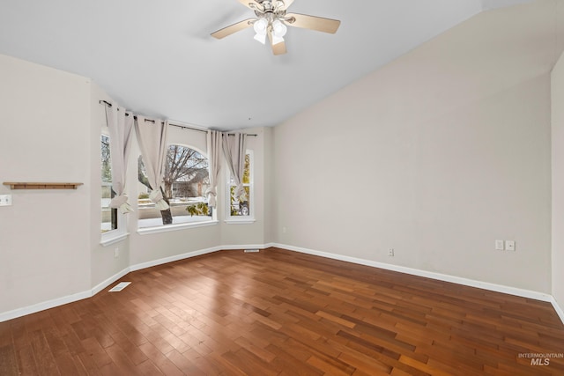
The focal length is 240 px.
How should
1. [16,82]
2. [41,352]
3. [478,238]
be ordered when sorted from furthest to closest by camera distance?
1. [478,238]
2. [16,82]
3. [41,352]

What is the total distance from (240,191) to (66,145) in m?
2.95

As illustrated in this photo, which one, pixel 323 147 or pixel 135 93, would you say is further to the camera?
pixel 323 147

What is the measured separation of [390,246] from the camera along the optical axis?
3.94m

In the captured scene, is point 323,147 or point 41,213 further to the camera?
point 323,147

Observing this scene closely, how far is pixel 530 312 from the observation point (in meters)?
2.61

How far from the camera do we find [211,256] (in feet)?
15.7

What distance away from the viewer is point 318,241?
4.82 meters

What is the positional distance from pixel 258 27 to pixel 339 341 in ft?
9.24

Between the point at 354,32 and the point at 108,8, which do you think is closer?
the point at 108,8

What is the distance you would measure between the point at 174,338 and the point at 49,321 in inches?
55.3

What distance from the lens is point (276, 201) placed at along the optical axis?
18.0ft

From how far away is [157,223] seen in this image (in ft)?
14.9

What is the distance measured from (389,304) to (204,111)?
400cm

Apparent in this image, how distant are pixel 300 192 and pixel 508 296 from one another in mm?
3404

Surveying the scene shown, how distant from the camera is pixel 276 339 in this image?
215 cm

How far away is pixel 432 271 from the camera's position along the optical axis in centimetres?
357

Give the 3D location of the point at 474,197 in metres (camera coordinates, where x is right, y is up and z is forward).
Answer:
(2.58, -0.13, 3.26)

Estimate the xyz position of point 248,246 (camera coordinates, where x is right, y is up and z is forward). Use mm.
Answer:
(-723, -1272, 5332)

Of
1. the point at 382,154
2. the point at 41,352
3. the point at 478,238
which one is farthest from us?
the point at 382,154

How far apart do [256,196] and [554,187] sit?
4482 mm

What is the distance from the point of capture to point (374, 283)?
3.42m

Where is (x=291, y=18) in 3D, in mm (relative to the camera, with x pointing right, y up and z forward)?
(81, 1487, 2131)
